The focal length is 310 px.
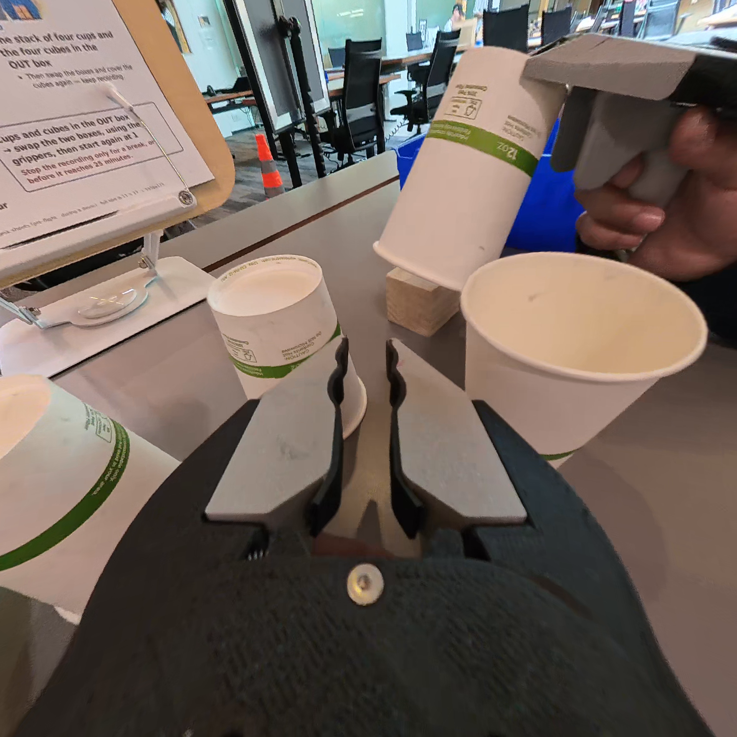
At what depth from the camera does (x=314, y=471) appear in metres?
0.07

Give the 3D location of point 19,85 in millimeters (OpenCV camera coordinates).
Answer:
(-254, -206, 225)

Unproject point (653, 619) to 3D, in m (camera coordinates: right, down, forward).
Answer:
(0.129, 0.114, 0.140)

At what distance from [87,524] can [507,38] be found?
2.63m

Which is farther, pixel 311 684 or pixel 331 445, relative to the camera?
pixel 331 445

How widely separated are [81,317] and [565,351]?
0.48m

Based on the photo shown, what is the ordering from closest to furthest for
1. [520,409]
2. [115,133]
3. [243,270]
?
[520,409]
[243,270]
[115,133]

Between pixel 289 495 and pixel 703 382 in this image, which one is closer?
pixel 289 495

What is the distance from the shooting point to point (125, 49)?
0.856 feet

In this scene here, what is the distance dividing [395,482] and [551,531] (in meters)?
0.03

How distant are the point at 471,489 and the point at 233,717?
0.172 ft

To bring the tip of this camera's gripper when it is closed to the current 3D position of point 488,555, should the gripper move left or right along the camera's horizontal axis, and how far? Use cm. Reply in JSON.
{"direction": "right", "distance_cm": 2.3}

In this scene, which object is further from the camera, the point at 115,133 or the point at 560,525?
the point at 115,133

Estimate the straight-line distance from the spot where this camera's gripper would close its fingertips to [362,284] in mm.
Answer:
228

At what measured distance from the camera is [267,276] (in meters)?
0.18

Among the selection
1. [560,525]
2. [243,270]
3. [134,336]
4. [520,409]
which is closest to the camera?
[560,525]

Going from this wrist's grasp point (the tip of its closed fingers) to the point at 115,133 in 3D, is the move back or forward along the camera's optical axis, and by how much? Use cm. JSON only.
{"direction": "forward", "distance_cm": 10.9}

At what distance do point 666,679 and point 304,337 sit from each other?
0.15 metres

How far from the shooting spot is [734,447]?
19.0 cm

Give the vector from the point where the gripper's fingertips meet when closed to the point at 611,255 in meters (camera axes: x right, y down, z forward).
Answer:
(0.185, -0.072, 0.082)

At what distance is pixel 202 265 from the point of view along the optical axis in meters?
0.45

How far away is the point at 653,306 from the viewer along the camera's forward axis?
135 millimetres

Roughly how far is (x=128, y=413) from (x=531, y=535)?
30.6cm

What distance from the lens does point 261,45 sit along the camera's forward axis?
63.4 cm

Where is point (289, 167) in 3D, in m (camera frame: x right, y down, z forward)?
(-0.697, -1.773, 2.733)

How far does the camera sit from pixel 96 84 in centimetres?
25.2

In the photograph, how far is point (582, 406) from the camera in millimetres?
121
